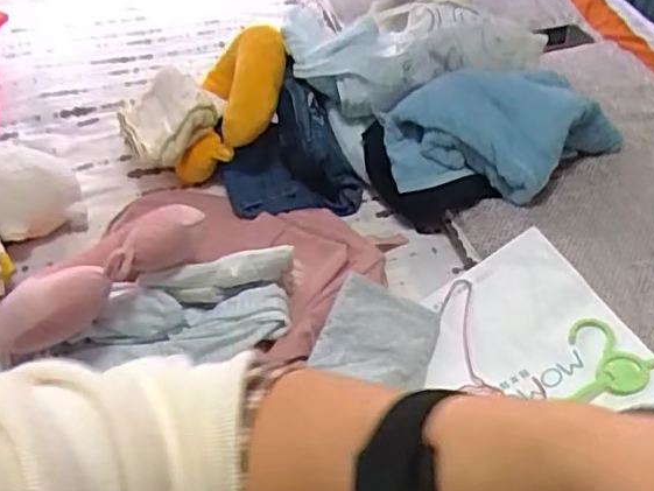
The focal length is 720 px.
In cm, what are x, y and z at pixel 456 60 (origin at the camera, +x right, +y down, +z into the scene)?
(24.5, -35.0, 137.6)

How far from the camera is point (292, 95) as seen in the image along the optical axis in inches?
47.81

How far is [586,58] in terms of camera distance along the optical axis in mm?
1608

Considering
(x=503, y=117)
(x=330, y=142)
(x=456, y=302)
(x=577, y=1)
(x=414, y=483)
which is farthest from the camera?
(x=577, y=1)

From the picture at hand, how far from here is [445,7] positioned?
4.823 ft

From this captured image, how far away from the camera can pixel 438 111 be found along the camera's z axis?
1.157m

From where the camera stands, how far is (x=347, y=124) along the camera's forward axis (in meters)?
1.286

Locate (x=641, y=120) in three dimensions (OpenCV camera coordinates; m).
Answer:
(0.592, -0.235, 1.351)

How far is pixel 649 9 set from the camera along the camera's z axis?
7.966 ft

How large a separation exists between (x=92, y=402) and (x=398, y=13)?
4.388 feet

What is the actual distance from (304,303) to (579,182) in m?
0.541

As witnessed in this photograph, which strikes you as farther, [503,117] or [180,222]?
[503,117]

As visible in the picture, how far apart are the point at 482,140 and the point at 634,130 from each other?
364 millimetres

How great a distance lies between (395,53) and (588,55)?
641mm

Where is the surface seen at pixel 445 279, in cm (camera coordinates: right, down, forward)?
(17.9, 5.1, 107.8)

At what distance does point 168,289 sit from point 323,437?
677 millimetres

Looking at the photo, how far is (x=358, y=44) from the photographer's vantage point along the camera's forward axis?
1225 millimetres

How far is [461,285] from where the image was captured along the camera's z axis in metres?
1.049

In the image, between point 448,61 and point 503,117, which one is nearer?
point 503,117

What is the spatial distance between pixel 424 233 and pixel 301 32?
0.390 meters

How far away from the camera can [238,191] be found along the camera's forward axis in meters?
1.232

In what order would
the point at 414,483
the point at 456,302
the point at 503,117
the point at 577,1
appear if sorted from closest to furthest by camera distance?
the point at 414,483 → the point at 456,302 → the point at 503,117 → the point at 577,1

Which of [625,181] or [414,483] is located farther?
[625,181]
